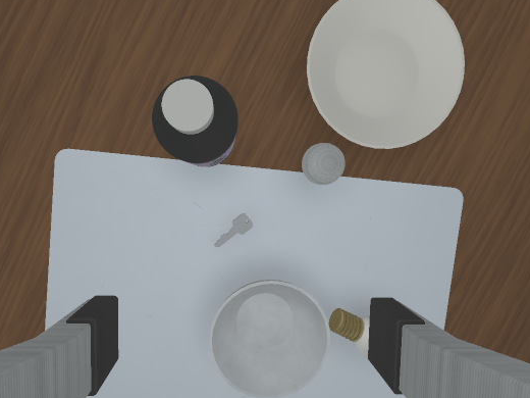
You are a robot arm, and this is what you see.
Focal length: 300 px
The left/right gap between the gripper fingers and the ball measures 0.084 m right.
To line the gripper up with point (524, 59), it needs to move 0.318 m right.
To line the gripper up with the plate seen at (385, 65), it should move 0.161 m right and 0.177 m up.
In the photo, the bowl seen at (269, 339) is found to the right of the gripper.
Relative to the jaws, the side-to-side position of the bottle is 0.028 m left.
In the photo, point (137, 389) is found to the left of the gripper.
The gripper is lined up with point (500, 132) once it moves 0.296 m right and 0.108 m up.
